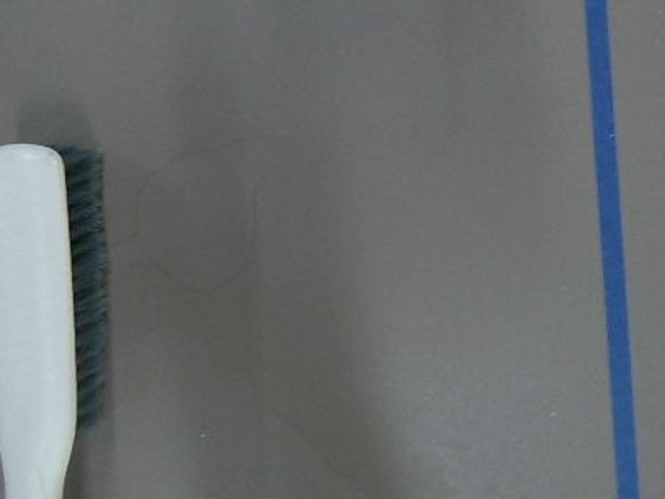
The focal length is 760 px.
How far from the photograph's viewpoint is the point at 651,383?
1.082ft

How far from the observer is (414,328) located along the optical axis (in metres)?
0.34

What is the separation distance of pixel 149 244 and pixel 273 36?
0.356ft

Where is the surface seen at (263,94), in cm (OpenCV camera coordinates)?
(-3.0, -6.8, 33.0)

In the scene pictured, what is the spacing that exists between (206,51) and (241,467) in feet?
0.62

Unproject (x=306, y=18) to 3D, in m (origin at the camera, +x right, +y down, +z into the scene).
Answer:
(-0.011, -0.099, 0.325)

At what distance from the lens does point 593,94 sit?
318 millimetres

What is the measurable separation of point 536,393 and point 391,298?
0.08 metres

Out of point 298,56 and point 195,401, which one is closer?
point 298,56

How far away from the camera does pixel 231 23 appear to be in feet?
1.08

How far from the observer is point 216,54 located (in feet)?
1.08

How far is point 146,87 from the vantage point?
1.099ft

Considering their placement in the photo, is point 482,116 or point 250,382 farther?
point 250,382

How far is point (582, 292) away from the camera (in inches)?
12.92

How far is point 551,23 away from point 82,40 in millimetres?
204

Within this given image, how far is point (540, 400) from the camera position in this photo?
0.34 metres

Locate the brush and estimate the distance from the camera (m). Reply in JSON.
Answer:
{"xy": [31, 328], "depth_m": 0.329}
